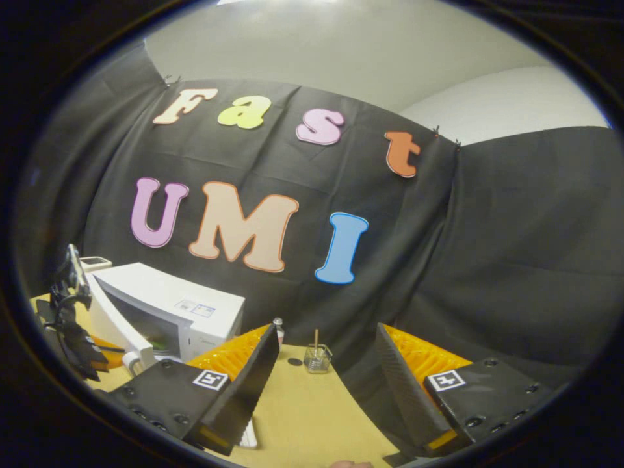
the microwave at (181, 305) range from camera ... 416 mm.
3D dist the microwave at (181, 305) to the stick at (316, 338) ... 512 mm.
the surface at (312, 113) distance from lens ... 815 mm.
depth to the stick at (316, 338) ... 702 mm.
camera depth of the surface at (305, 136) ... 807 mm.
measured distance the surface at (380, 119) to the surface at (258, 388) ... 1143 mm.
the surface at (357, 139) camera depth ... 840 mm.
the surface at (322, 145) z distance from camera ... 824 mm.
